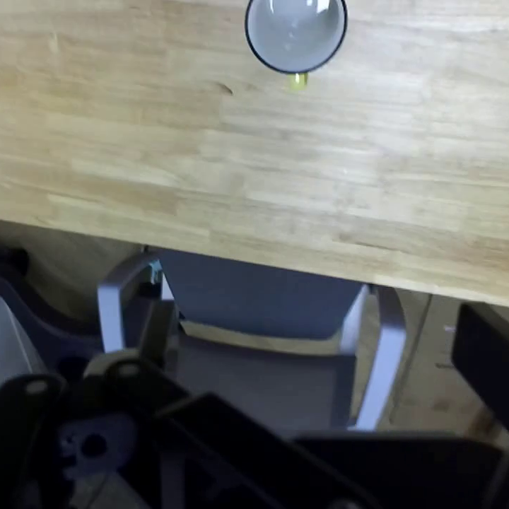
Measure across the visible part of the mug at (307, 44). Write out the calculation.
True size ≈ 8.9 cm
Edges: (248, 44), (341, 44)
Apparent size = 341 - 248 = 93 px
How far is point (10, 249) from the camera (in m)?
2.00
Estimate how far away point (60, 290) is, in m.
2.13
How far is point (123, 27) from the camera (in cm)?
61.1
